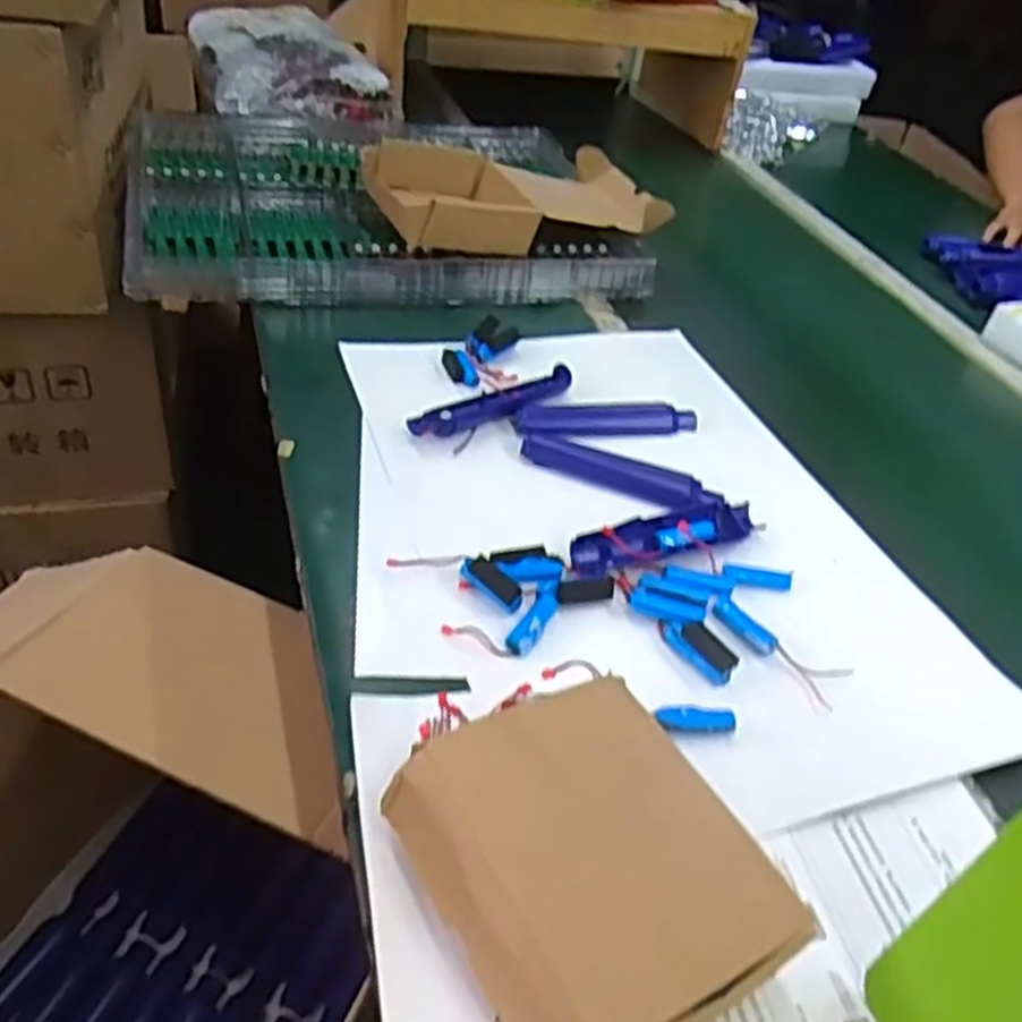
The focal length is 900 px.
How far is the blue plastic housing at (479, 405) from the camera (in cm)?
81.0
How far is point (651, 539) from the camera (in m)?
0.68
